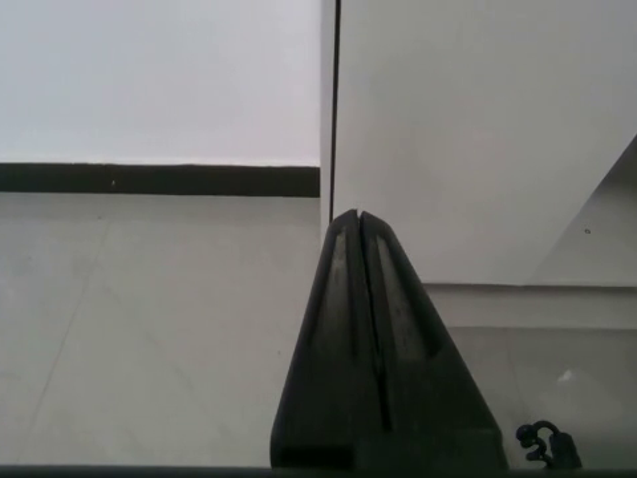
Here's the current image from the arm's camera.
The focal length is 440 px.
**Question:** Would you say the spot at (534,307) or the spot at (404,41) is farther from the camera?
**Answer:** The spot at (534,307)

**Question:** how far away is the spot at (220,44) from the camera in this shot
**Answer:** 62.9 cm

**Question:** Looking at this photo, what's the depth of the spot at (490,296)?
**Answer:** 70.4 cm

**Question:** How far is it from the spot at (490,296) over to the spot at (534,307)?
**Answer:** 7.3 cm

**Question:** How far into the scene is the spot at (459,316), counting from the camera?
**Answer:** 68.9 cm

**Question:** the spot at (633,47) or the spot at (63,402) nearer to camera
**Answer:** The spot at (633,47)

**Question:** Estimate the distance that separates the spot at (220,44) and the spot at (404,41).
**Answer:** 39.5 cm

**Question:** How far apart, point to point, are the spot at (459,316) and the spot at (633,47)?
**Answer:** 45.7 cm

